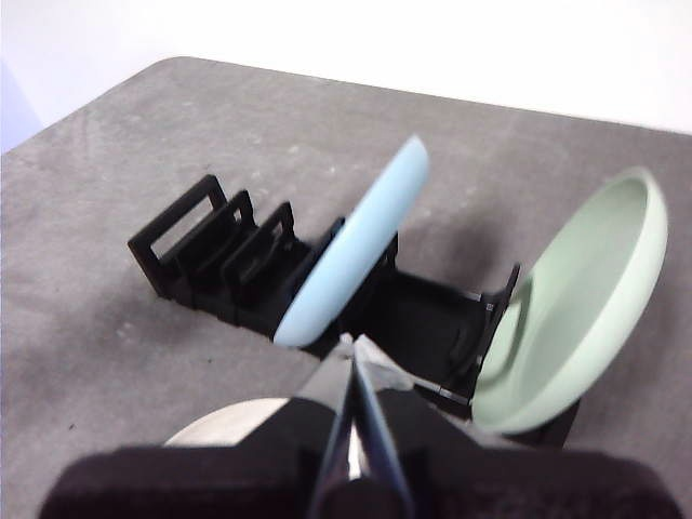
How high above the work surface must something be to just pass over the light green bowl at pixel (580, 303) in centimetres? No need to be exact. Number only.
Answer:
19
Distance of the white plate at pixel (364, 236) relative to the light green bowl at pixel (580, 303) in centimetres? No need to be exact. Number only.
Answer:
16
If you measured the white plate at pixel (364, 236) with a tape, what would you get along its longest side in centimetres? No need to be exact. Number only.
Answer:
17
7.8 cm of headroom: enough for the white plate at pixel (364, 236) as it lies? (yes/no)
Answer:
no
